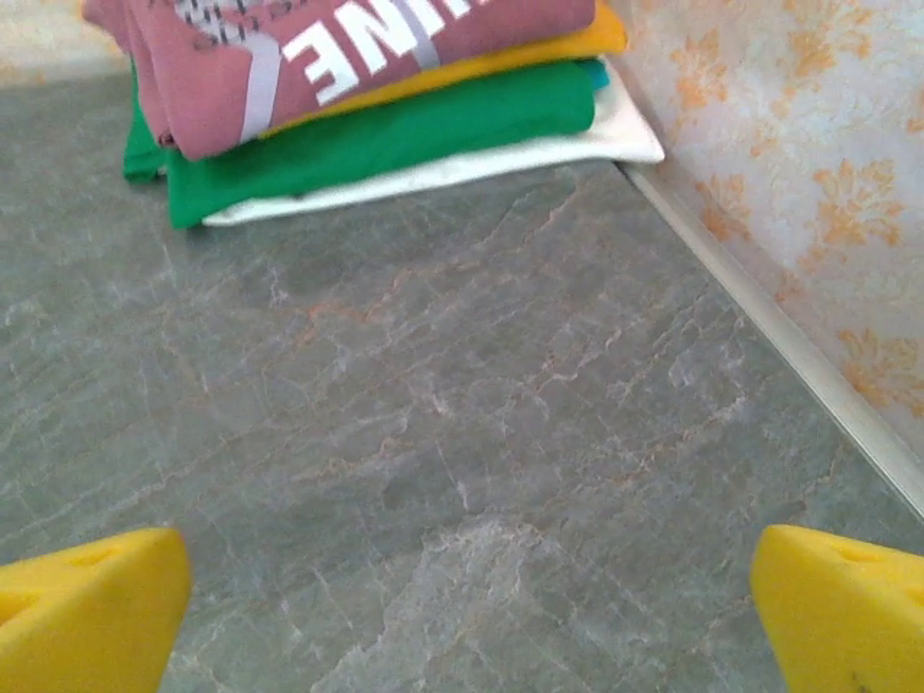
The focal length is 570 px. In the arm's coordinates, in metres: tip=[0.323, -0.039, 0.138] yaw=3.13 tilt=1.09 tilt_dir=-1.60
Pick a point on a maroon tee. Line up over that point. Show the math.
Maroon tee: pixel (332, 51)
Going straight down, the gripper lands at: (458, 658)
Error right in the picture ~ -0.064 m
Error up in the picture ~ 0.245 m
Picture right, in the arm's axes = (cos(yaw), sin(yaw)) = (cos(3.13), sin(3.13)) = (-1.000, 0.012)
Picture up, in the arm's axes = (-sin(yaw), cos(yaw)) = (-0.012, -1.000)
Move = error right * picture right + error up * picture up = -0.064 * (-1.000, 0.012) + 0.245 * (-0.012, -1.000) = (0.061, -0.246) m
Goal = tip + move = (0.323, -0.039) + (0.061, -0.246) = (0.384, -0.285) m
Length of the move = sqrt(0.061**2 + (-0.246)**2) = 0.253 m
Lined up before the move (within 0.02 m)? 0.253 >= 0.02, so no
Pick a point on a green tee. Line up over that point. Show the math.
Green tee: pixel (389, 137)
Going straight down, the gripper lands at: (458, 658)
Error right in the picture ~ -0.042 m
Error up in the picture ~ 0.253 m
Picture right, in the arm's axes = (cos(yaw), sin(yaw)) = (cos(3.13), sin(3.13)) = (-1.000, 0.012)
Picture up, in the arm's axes = (-sin(yaw), cos(yaw)) = (-0.012, -1.000)
Move = error right * picture right + error up * picture up = -0.042 * (-1.000, 0.012) + 0.253 * (-0.012, -1.000) = (0.039, -0.254) m
Goal = tip + move = (0.323, -0.039) + (0.039, -0.254) = (0.362, -0.293) m
Length of the move = sqrt(0.039**2 + (-0.254)**2) = 0.257 m
Lined up before the move (within 0.02 m)? 0.257 >= 0.02, so no
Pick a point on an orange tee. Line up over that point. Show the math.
Orange tee: pixel (478, 61)
Going straight down, the gripper lands at: (458, 658)
Error right in the picture ~ 0.008 m
Error up in the picture ~ 0.293 m
Picture right, in the arm's axes = (cos(yaw), sin(yaw)) = (cos(3.13), sin(3.13)) = (-1.000, 0.012)
Picture up, in the arm's axes = (-sin(yaw), cos(yaw)) = (-0.012, -1.000)
Move = error right * picture right + error up * picture up = 0.008 * (-1.000, 0.012) + 0.293 * (-0.012, -1.000) = (-0.012, -0.293) m
Goal = tip + move = (0.323, -0.039) + (-0.012, -0.293) = (0.311, -0.332) m
Length of the move = sqrt((-0.012)**2 + (-0.293)**2) = 0.293 m
Lined up before the move (within 0.02 m)? 0.293 >= 0.02, so no
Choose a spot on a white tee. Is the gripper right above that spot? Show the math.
White tee: pixel (478, 159)
Going straight down, the gripper lands at: (458, 658)
Error right in the picture ~ 0.010 m
Error up in the picture ~ 0.262 m
Picture right, in the arm's axes = (cos(yaw), sin(yaw)) = (cos(3.13), sin(3.13)) = (-1.000, 0.012)
Picture up, in the arm's axes = (-sin(yaw), cos(yaw)) = (-0.012, -1.000)
Move = error right * picture right + error up * picture up = 0.010 * (-1.000, 0.012) + 0.262 * (-0.012, -1.000) = (-0.013, -0.262) m
Goal = tip + move = (0.323, -0.039) + (-0.013, -0.262) = (0.310, -0.301) m
Length of the move = sqrt((-0.013)**2 + (-0.262)**2) = 0.262 m
Lined up (within 0.02 m)? 0.262 >= 0.02, so no
